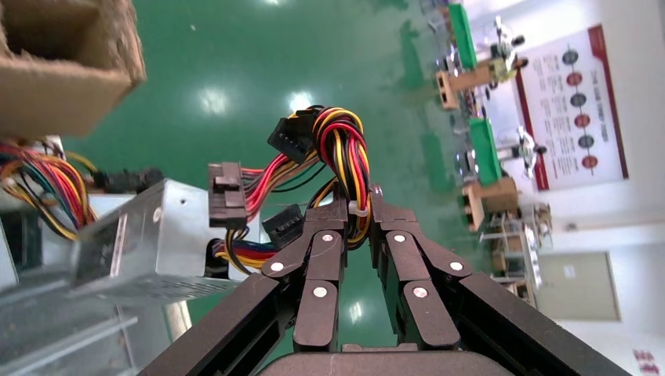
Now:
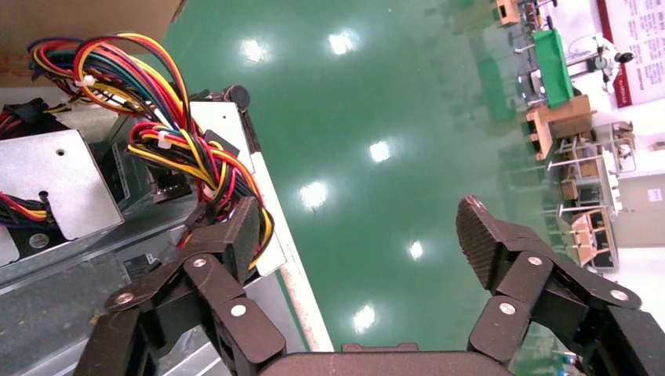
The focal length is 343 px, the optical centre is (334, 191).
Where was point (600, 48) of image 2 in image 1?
[521, 139]
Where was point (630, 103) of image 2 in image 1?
[547, 188]
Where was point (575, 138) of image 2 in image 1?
[504, 213]
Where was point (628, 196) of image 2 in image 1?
[547, 271]
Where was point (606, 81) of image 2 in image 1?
[527, 167]
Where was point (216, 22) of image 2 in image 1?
[172, 79]
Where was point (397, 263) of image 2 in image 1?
hidden
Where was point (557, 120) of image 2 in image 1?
[488, 196]
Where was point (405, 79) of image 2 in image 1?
hidden
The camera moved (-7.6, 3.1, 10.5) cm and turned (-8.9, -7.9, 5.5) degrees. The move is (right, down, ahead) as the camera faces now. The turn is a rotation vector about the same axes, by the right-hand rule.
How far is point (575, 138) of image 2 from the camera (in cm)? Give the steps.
Match in image 1: (504, 213)
Lens distortion: small
Corrected for the turn = (504, 213) rotated by (8.9, 7.9, -5.5) degrees = (568, 139)
Parallax in x = 568 - 575 = -7 px, too small to triangulate
Estimated depth: about 563.8 cm
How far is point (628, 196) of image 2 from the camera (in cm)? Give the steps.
Match in image 1: (547, 271)
Lens distortion: small
Corrected for the turn = (547, 271) rotated by (8.9, 7.9, -5.5) degrees = (619, 197)
Parallax in x = 619 - 628 = -9 px, too small to triangulate
Estimated depth: about 566.7 cm
